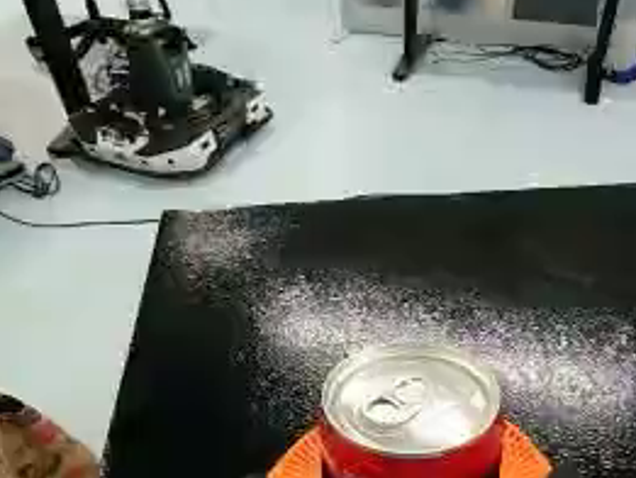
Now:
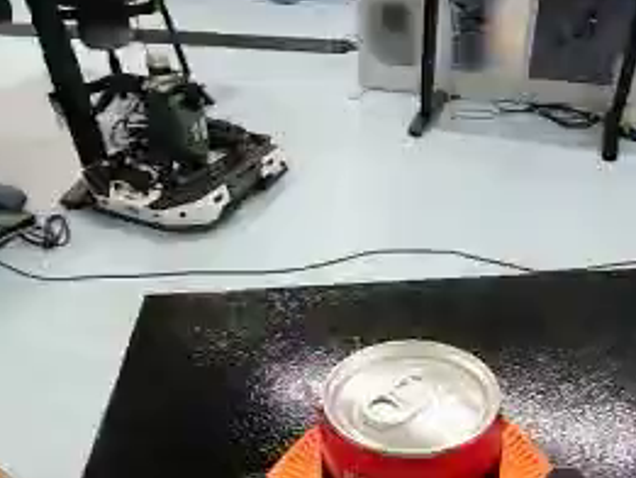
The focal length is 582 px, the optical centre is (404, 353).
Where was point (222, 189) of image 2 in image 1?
[209, 135]
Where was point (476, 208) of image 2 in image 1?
[459, 152]
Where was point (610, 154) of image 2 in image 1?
[592, 97]
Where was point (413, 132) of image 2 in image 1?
[397, 76]
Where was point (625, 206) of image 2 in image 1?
[605, 148]
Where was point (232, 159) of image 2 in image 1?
[217, 106]
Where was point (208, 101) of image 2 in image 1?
[190, 45]
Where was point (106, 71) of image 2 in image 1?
[84, 15]
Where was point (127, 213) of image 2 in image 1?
[115, 160]
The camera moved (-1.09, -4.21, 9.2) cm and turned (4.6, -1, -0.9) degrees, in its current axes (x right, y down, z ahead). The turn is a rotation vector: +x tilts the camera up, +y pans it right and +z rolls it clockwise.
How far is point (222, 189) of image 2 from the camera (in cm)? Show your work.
Match in image 1: (209, 135)
Lens distortion: small
Corrected for the turn = (209, 135) rotated by (-4.6, 1, 0.9) degrees = (228, 185)
Parallax in x = 228 - 222 = 6 px, too small to triangulate
Depth: about 198.9 cm
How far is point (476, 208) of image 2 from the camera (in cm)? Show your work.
Match in image 1: (459, 152)
Lens distortion: small
Corrected for the turn = (459, 152) rotated by (-4.6, 1, 0.9) degrees = (471, 204)
Parallax in x = 471 - 476 = -5 px, too small to triangulate
Depth: about 218.5 cm
